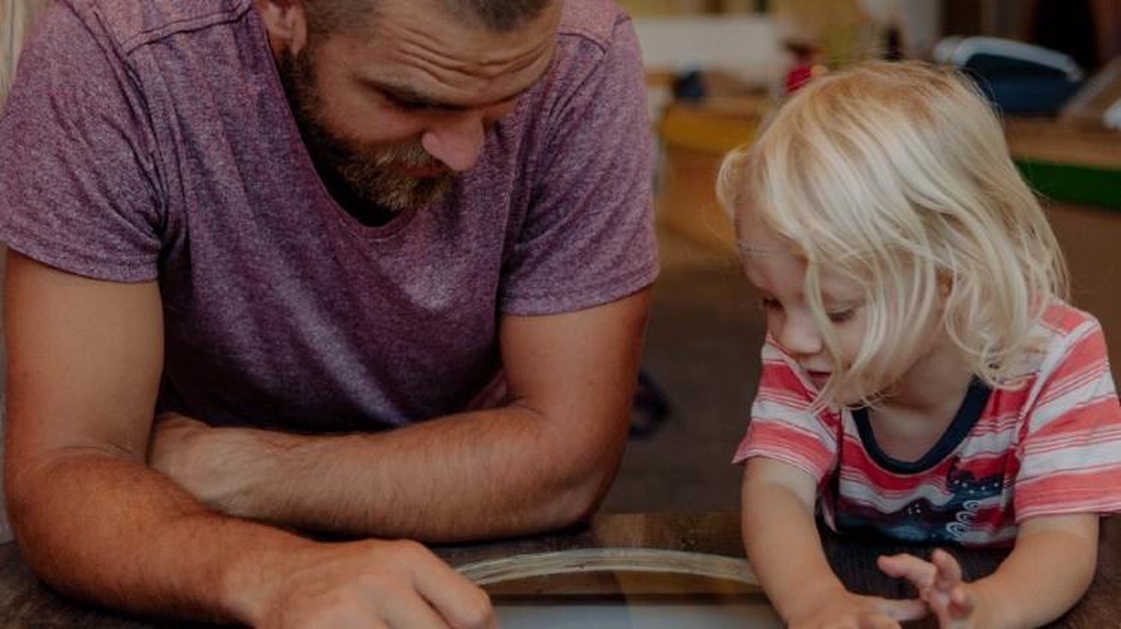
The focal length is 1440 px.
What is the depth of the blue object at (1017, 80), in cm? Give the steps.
Opposite edges: (933, 52), (1080, 86)
Physical span ≈ 35.5 cm
Span in pixels = √((1080 - 933)² + (86 - 52)²) = 151 px
Distance from the camera = focal length × physical span / span in pixels = 1440 × 35.5 / 151 = 338.5 cm
